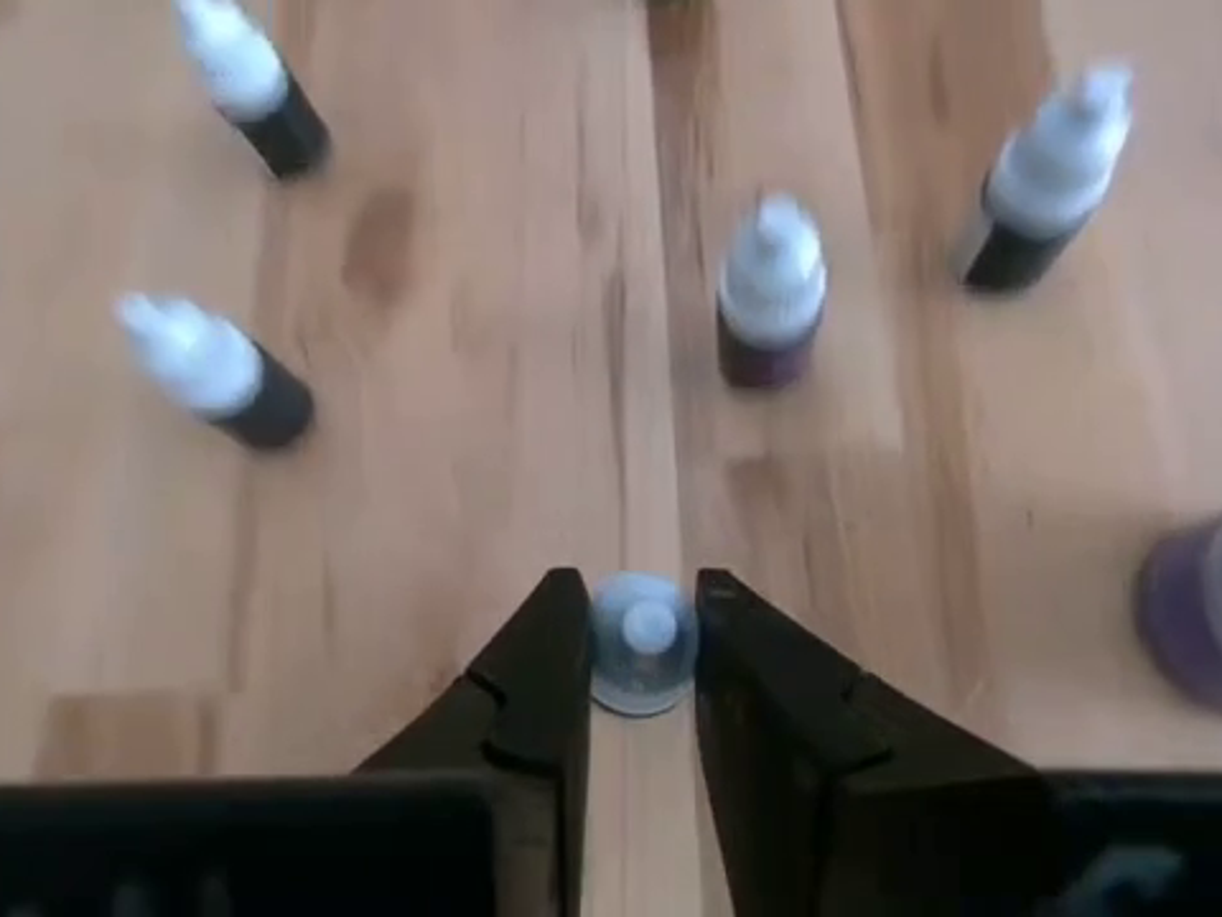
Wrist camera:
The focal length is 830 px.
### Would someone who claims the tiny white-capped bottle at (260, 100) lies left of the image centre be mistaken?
no

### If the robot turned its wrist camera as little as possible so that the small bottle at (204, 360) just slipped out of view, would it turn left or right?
right

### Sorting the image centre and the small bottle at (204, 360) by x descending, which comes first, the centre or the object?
the centre

